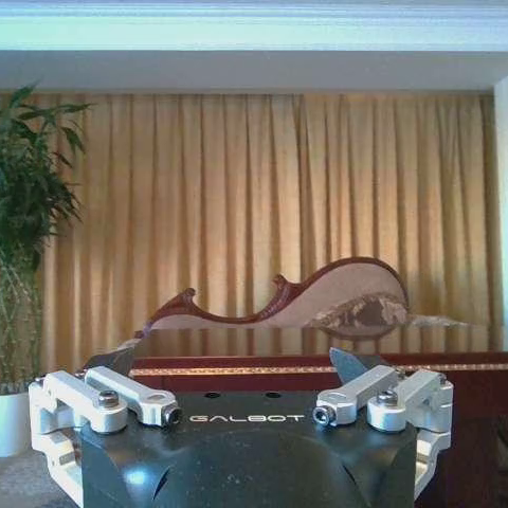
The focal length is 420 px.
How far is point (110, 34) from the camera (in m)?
2.360
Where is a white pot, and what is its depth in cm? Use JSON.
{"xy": [4, 412], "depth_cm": 227.7}
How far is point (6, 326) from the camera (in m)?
2.457
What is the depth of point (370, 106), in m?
3.254
